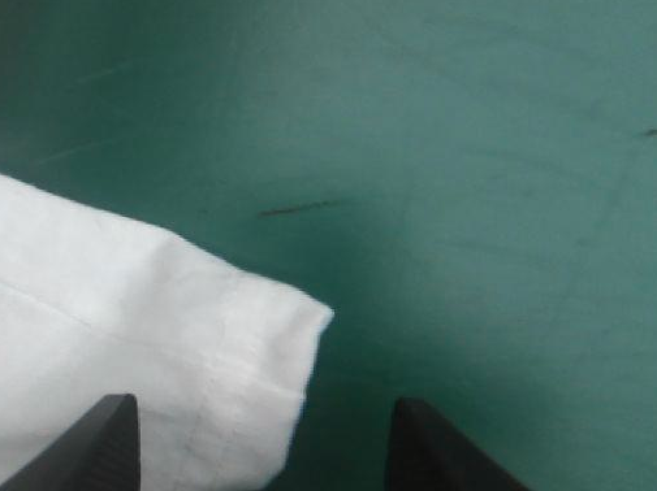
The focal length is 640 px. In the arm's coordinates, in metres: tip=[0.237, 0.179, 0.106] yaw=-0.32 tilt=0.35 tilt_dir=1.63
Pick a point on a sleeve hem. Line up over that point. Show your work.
Sleeve hem: at (258, 369)
Going straight down, the gripper lands at: (270, 423)
Gap right in the picture ~ -0.003 m
Gap up in the picture ~ 0.011 m
Picture right, in the arm's axes = (cos(yaw), sin(yaw)) = (cos(-0.32), sin(-0.32)) = (0.949, -0.315)
Picture up, in the arm's axes = (-sin(yaw), cos(yaw)) = (0.315, 0.949)
Move = gap right * picture right + gap up * picture up = -0.003 * (0.949, -0.315) + 0.011 * (0.315, 0.949) = (0.001, 0.011) m
Goal = tip + move = (0.237, 0.179) + (0.001, 0.011) = (0.238, 0.190) m
Length of the move = sqrt(0.001**2 + 0.011**2) = 0.011 m
Lined up before moving (within 0.02 m)? 0.011 < 0.02, so yes
